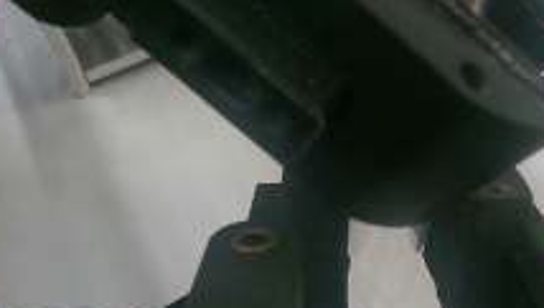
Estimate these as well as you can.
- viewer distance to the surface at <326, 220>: 9 centimeters
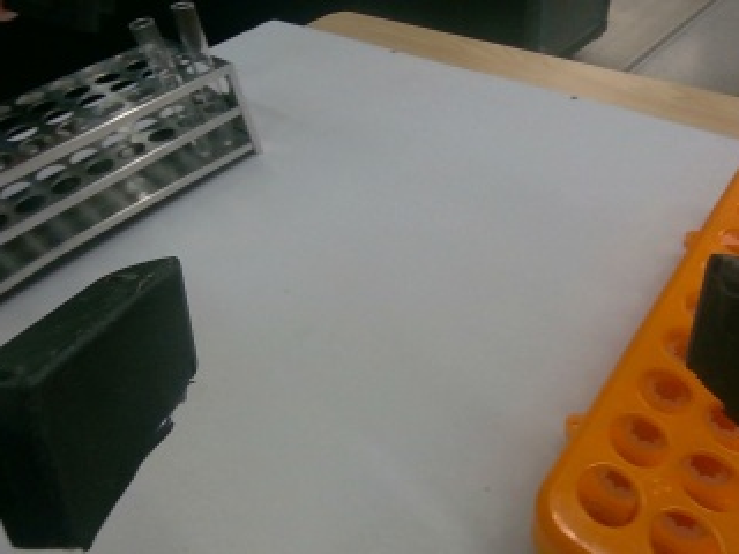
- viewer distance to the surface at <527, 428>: 22 centimeters
